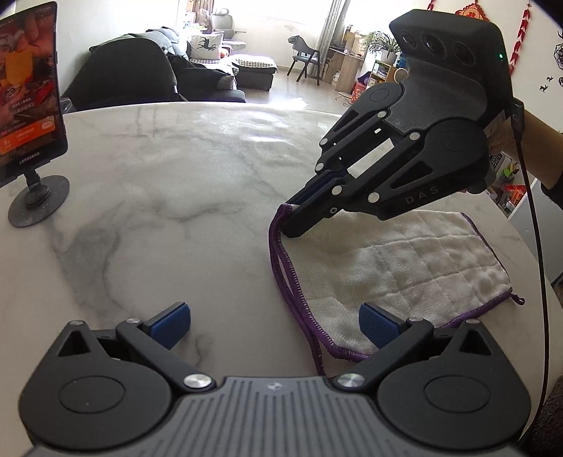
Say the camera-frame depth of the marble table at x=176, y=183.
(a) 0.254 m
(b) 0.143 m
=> (a)
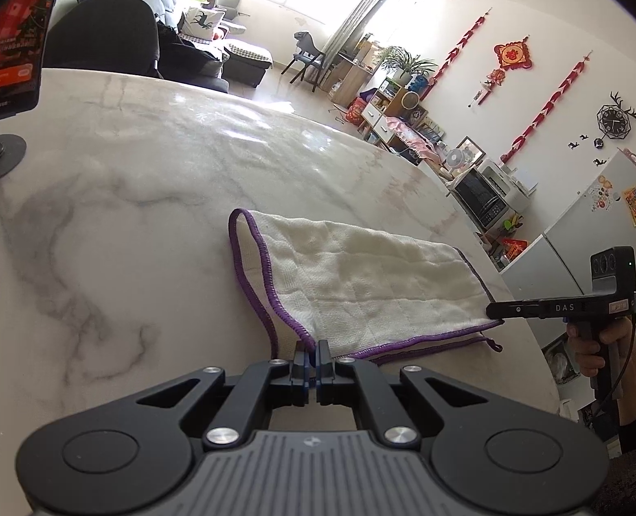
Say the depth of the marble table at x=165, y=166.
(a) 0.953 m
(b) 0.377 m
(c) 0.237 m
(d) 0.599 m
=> (c)
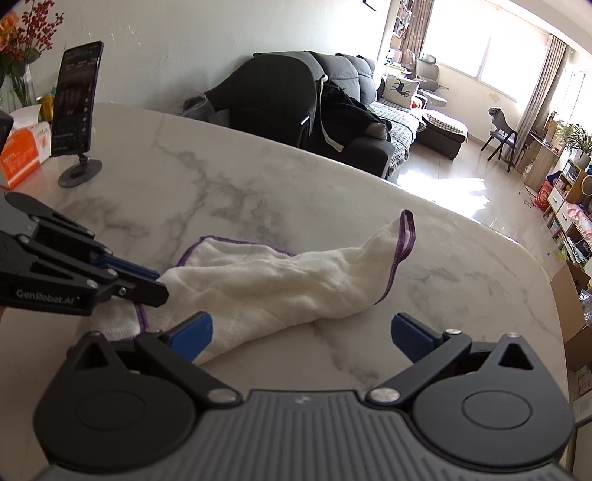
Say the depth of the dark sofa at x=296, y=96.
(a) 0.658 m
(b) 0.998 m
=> (b)
